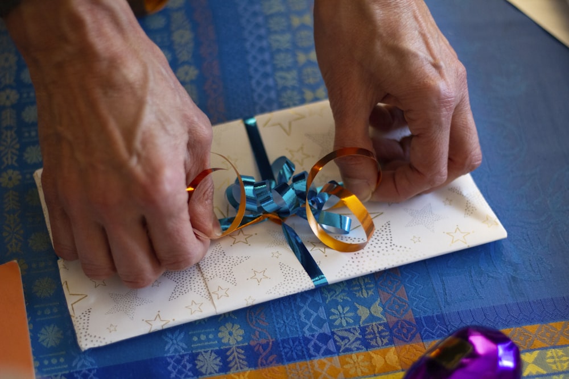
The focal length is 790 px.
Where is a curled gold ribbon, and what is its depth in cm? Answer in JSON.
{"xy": [310, 217], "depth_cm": 47.2}
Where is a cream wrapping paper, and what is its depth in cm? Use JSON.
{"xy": [267, 244], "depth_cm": 47.9}
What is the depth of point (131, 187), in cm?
41.5
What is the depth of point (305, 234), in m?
0.484
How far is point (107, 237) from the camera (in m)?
0.437
